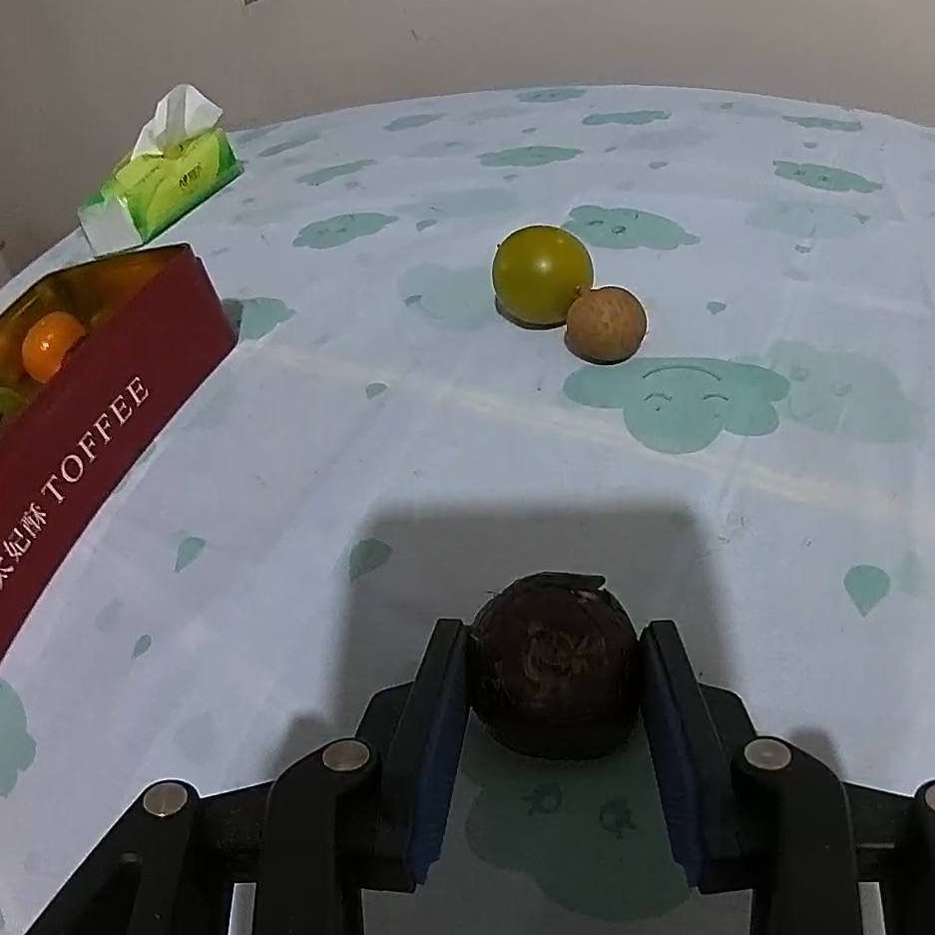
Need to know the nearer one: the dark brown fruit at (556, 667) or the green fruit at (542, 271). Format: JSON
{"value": "dark brown fruit"}
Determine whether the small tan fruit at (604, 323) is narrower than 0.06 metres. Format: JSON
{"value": true}
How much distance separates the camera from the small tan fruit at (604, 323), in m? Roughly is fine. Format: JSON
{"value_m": 0.19}
